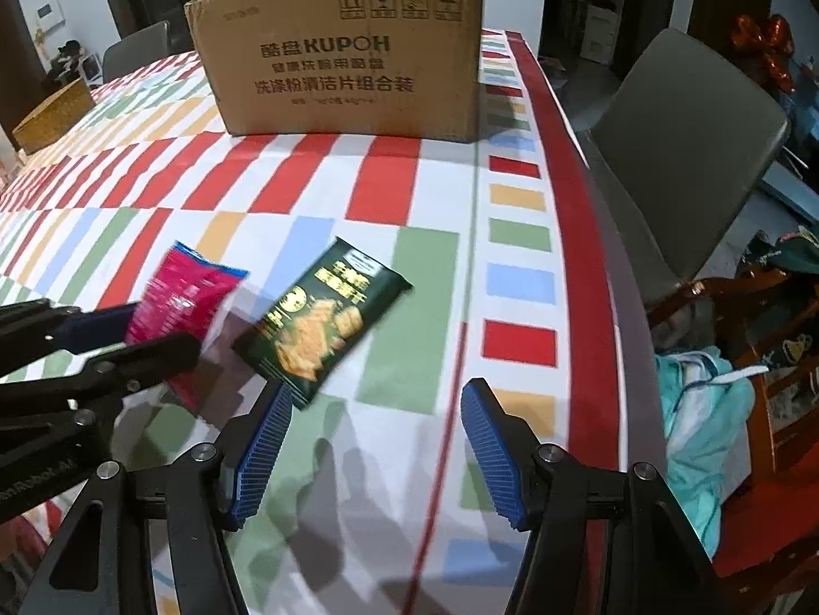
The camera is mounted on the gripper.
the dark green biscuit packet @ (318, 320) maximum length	3.2 inches.
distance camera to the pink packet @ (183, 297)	5.3 inches.
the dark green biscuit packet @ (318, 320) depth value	6.7 inches.
